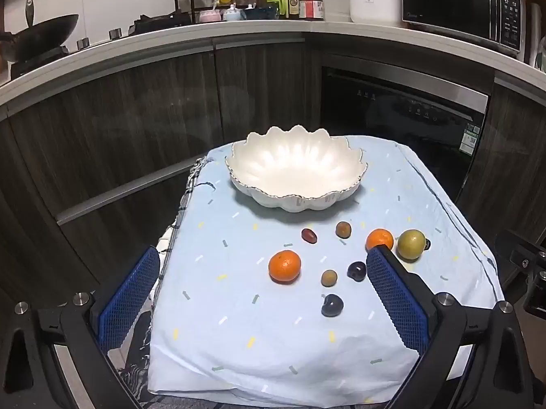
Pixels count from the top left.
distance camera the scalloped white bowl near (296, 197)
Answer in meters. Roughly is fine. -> 0.39 m.
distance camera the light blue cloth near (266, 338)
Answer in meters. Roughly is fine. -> 0.26 m.
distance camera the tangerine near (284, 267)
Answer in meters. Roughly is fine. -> 0.32 m.
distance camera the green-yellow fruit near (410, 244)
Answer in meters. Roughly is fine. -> 0.32 m.
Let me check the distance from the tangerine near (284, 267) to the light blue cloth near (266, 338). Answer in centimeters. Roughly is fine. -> 10 cm.
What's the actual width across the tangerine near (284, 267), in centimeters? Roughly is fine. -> 4 cm.
